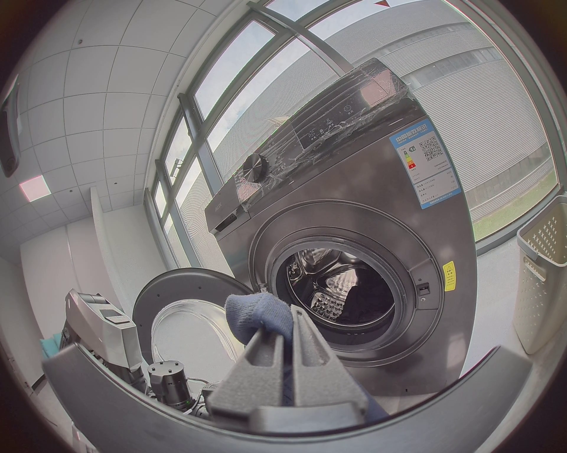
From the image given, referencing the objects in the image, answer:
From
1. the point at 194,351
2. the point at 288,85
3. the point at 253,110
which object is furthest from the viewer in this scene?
the point at 253,110

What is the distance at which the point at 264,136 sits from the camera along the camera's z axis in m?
1.148

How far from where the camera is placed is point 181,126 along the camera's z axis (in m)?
1.727

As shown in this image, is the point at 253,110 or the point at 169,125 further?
the point at 169,125

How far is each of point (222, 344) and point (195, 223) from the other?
86.98 inches

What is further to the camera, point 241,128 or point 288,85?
point 241,128

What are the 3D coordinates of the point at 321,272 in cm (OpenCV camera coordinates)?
(16.3, 20.1, 64.4)

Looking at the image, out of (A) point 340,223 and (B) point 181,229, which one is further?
(B) point 181,229

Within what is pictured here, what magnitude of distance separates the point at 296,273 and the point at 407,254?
1.709 ft

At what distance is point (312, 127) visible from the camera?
0.215m

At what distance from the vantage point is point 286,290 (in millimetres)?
432

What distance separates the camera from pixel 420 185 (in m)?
0.160

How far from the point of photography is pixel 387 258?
221mm

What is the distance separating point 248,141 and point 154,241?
142.02 inches

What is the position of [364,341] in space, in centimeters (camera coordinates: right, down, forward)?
(19.5, 27.9, 28.7)

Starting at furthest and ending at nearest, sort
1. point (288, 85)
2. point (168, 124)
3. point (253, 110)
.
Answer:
point (168, 124) > point (253, 110) > point (288, 85)

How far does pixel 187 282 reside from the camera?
352mm

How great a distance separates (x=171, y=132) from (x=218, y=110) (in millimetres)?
1323

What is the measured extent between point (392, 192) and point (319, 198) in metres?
0.114

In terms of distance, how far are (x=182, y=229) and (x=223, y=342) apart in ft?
8.689

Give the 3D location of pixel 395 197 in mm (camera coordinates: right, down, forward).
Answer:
(157, -40, 185)

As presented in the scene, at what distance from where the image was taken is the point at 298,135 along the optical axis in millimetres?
233

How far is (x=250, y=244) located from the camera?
38.7 centimetres
